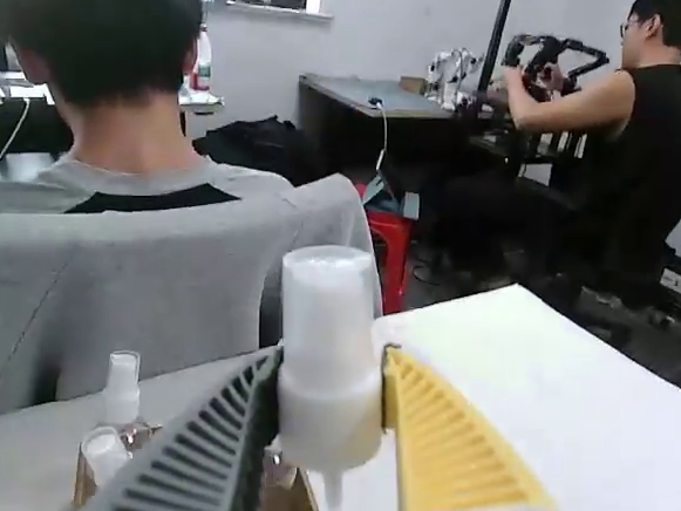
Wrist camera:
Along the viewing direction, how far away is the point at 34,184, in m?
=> 0.474 m.
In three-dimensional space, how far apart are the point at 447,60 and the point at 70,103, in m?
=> 2.196 m.
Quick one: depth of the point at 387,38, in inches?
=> 100.0 in.
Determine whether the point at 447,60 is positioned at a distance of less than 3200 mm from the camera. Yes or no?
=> Yes.
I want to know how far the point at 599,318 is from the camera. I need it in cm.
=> 187.2 cm.
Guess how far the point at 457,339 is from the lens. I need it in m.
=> 0.632 m.
